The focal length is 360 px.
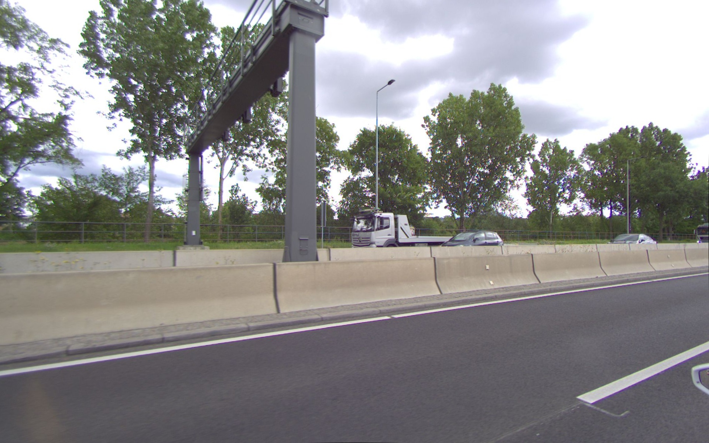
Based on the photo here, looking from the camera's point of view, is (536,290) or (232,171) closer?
(536,290)

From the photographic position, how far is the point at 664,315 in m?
6.34

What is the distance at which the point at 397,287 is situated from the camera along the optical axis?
7077 millimetres

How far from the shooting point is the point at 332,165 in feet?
103

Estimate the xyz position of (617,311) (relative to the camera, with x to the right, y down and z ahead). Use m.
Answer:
(4.63, 1.49, 6.46)

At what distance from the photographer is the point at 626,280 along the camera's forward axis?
1048 centimetres

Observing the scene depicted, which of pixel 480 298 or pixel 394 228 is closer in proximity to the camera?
pixel 480 298

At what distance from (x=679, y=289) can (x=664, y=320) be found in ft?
14.4

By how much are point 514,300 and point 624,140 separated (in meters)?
70.5

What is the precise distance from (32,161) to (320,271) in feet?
97.0

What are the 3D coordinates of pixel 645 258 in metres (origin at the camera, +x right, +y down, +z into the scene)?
(10.57, 1.23, 13.34)

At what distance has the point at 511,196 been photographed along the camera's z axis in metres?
52.6

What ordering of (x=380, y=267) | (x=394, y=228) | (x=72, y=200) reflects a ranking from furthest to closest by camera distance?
(x=72, y=200)
(x=394, y=228)
(x=380, y=267)

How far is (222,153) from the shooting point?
90.3 feet

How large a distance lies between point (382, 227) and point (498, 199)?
3176 centimetres

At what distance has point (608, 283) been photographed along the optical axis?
32.1 feet

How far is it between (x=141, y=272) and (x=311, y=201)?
141 inches

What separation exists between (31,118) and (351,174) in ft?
85.0

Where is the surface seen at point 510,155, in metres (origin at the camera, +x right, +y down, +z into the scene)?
(18.38, -7.91, 43.63)

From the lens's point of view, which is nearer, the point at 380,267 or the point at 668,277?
the point at 380,267

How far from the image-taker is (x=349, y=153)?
3268 centimetres

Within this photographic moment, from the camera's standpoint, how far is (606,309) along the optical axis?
21.4 ft

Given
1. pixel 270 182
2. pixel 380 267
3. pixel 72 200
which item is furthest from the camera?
pixel 270 182
